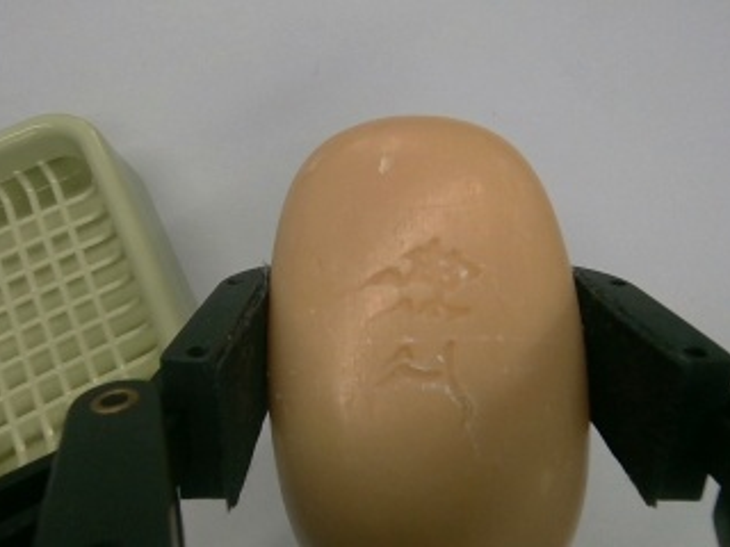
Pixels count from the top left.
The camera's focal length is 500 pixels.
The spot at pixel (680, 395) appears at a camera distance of 66 millimetres.
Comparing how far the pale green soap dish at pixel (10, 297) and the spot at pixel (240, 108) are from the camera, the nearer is the pale green soap dish at pixel (10, 297).
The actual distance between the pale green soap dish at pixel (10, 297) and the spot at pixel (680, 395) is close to 191 millimetres.
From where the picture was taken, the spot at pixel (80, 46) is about 227 millimetres away.
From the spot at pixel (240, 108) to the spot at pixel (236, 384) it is 170 millimetres.
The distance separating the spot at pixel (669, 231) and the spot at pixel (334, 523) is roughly 179 millimetres.
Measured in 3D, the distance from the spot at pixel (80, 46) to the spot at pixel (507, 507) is 258 millimetres.
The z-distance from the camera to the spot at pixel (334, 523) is 74 millimetres.
